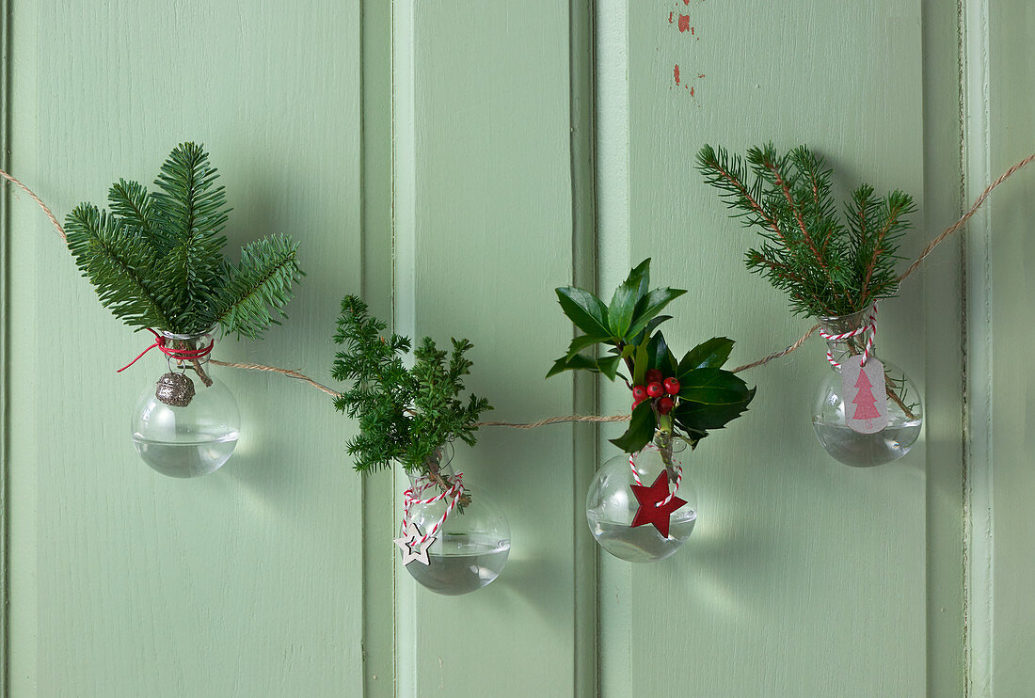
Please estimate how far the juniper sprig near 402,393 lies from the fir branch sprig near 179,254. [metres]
My estimate is 0.193 metres.
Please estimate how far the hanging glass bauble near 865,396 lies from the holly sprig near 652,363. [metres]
My estimate is 0.162 metres.
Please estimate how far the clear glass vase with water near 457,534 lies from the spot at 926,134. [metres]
My estimate is 0.504 metres.
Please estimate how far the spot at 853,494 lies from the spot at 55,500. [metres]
My estimate is 0.647 metres.
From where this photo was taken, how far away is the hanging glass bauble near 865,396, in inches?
28.0 inches from the camera.
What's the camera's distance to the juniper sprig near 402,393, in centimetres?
Depth: 70.6 centimetres.
